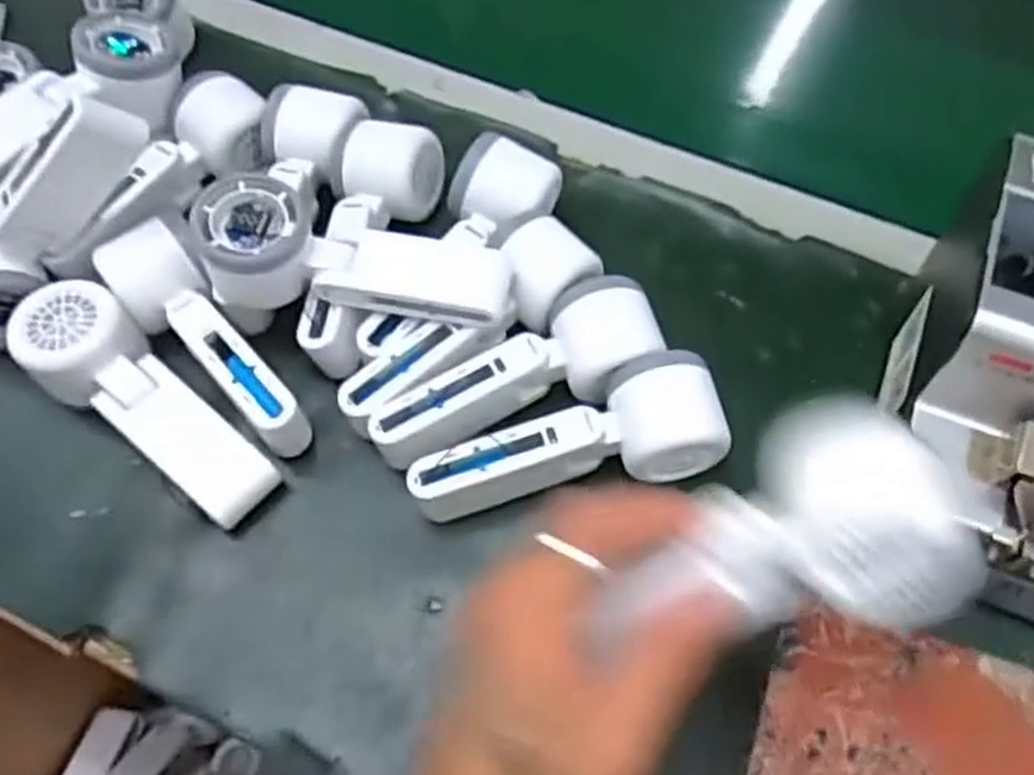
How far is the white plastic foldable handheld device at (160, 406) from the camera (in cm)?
45.4
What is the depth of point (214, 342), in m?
0.45
